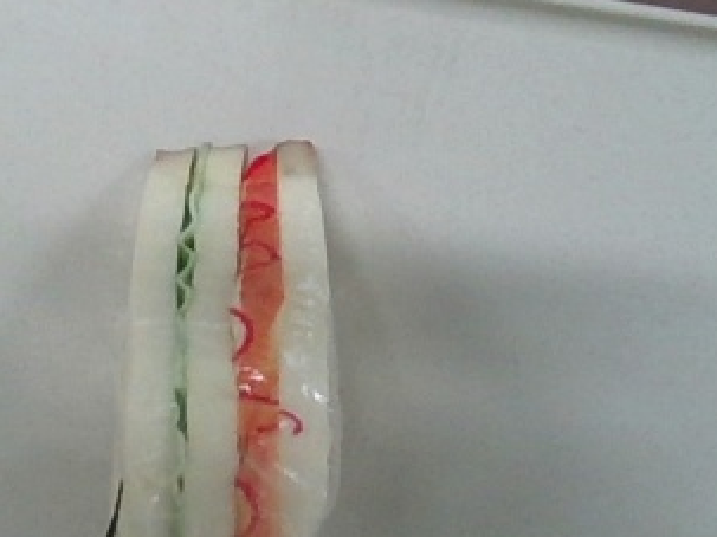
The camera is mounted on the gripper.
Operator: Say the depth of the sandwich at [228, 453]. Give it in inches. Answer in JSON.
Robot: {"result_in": 7.8}
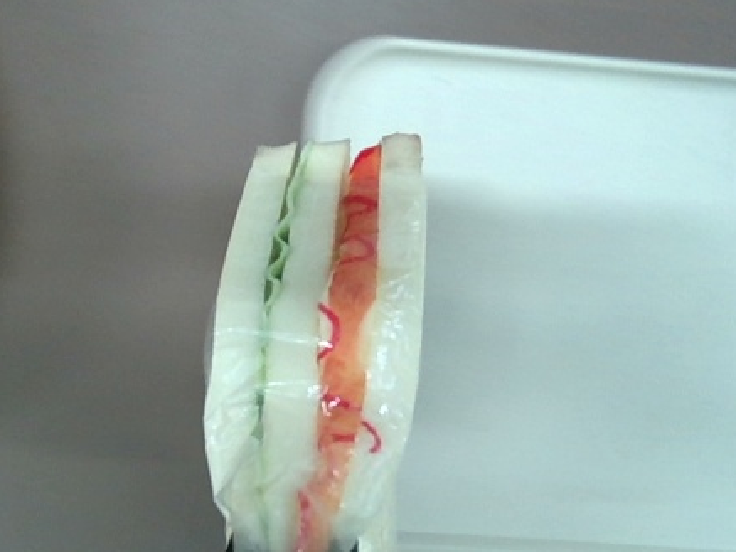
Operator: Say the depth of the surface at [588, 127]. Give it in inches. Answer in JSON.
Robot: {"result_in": 11.5}
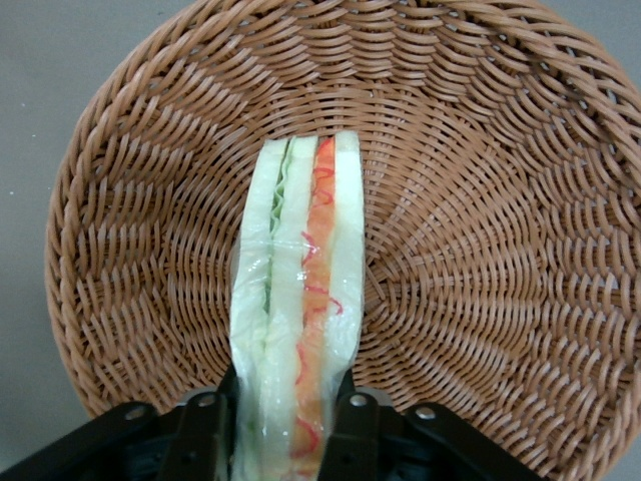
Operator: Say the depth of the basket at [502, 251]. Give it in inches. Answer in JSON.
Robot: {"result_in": 8.2}
